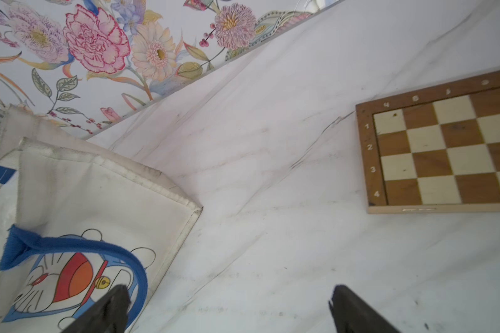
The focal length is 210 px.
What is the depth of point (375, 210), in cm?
22.4
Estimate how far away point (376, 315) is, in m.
0.073
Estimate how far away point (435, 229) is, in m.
0.207
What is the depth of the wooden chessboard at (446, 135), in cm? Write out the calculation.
True span ≈ 12.4 cm
Opposite edges: (445, 83), (448, 211)
Span in the image = sqrt((448 - 445)^2 + (211 - 83)^2) = 128 px
Depth = focal length * true span / span in the image = 210 * 12.4 / 128 = 20.3 cm
